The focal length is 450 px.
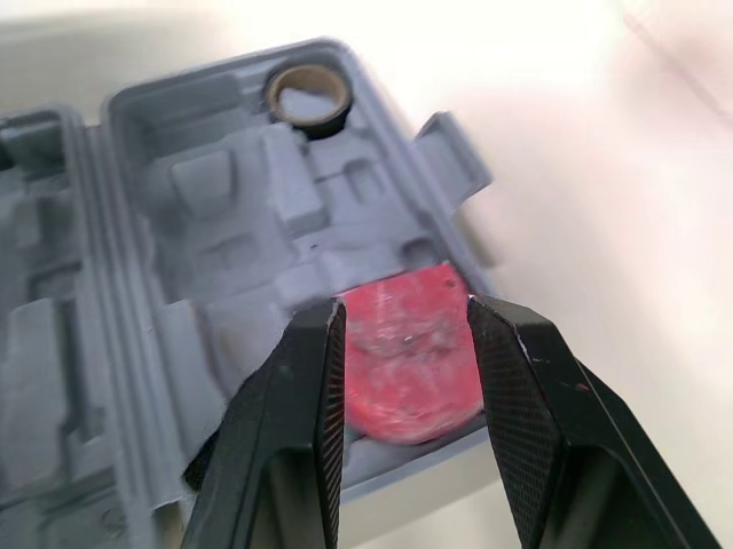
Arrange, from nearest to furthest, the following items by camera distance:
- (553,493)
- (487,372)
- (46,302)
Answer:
(553,493), (487,372), (46,302)

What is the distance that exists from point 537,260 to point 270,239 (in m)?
0.11

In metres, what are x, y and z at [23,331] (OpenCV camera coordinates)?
(-0.122, 0.020, 0.157)

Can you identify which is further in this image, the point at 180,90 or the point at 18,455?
the point at 180,90

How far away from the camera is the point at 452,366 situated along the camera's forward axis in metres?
0.14

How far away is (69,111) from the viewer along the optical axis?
191 mm

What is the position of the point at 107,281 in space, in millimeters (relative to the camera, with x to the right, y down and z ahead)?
(-94, 3, 160)

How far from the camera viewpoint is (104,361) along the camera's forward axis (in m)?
0.14

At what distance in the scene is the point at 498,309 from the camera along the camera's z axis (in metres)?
0.08

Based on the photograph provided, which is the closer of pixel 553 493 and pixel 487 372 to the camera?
pixel 553 493

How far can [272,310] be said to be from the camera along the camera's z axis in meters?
0.16

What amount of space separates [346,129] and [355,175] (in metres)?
0.03

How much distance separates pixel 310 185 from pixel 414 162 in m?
0.04

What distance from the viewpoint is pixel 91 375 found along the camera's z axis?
0.476ft

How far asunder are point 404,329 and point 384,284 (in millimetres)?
19

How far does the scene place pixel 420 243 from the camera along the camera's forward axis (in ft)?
0.58

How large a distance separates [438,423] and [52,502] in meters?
0.12

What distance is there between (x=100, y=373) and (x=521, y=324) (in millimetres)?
134

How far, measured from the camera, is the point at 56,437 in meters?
0.14

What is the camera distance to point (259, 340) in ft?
0.52

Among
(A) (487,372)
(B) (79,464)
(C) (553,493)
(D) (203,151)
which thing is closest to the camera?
(C) (553,493)

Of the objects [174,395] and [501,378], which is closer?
[501,378]

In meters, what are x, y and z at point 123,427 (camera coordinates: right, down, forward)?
(-0.075, 0.047, 0.136)
